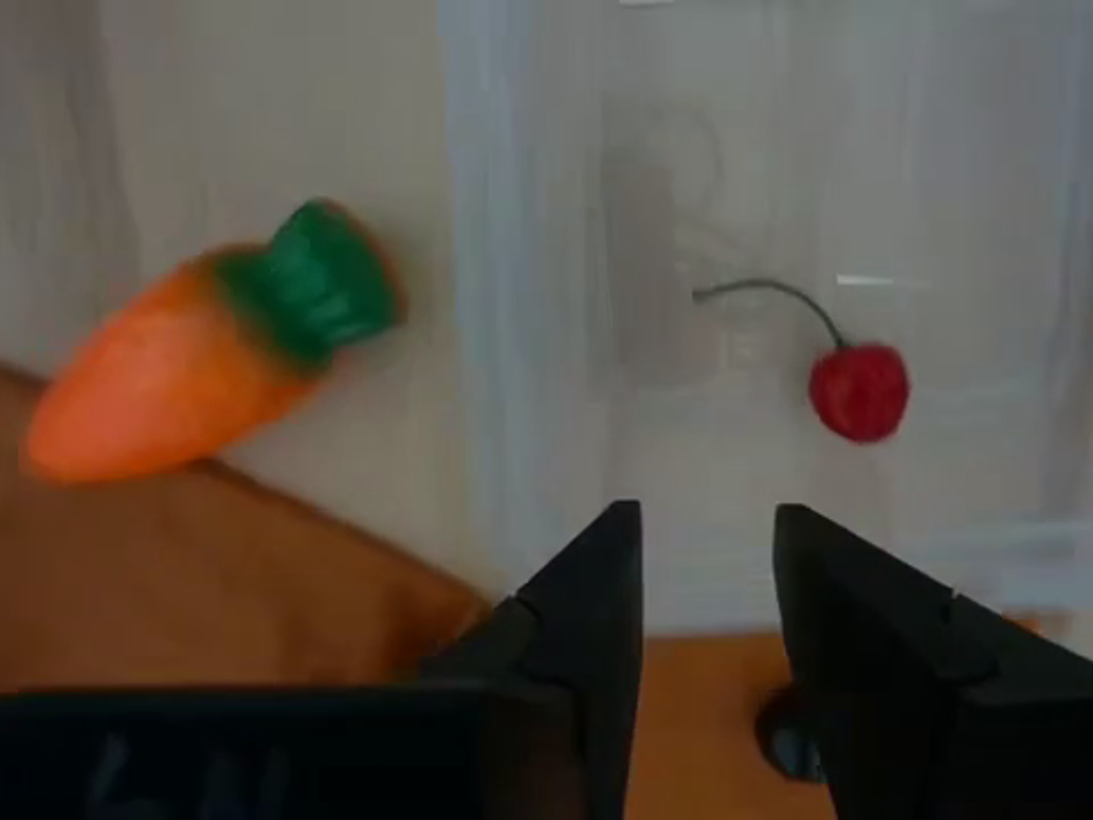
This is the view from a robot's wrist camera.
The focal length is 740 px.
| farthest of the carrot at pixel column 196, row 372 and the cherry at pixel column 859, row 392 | cherry |
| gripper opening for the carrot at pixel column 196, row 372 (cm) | 4 |
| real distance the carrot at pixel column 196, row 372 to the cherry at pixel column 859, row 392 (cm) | 14 |
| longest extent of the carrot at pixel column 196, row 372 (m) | 0.09 |
